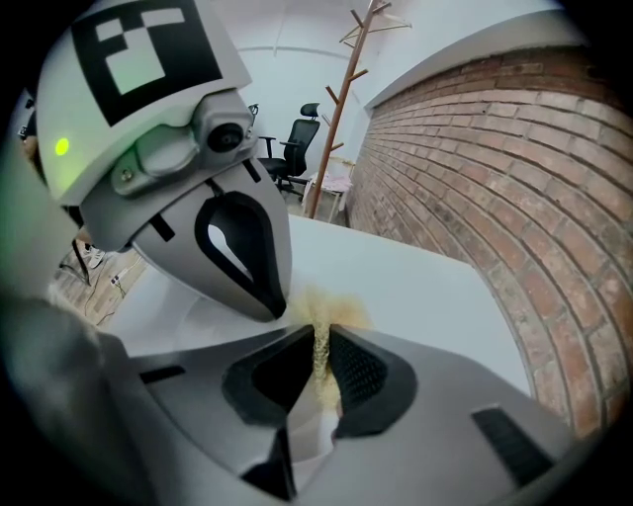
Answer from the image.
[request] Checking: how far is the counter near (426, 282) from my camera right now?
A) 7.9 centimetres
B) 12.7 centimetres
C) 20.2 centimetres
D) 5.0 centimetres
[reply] C)
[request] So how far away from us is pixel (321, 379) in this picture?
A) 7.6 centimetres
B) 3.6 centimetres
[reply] A)
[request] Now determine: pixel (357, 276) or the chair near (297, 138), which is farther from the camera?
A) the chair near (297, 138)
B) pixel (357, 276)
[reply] A)
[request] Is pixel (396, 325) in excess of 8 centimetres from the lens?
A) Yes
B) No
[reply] A)
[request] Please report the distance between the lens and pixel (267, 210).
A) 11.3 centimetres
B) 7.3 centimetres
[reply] A)
